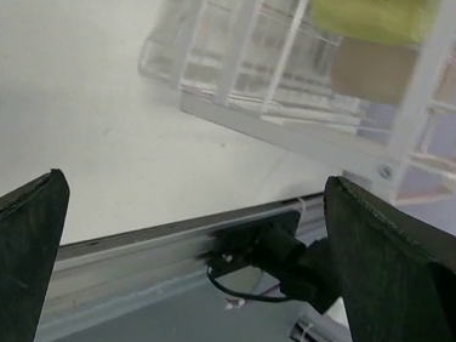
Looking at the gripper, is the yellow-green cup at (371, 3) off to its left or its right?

Right.

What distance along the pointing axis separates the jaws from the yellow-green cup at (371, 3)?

Around 12.2 in.

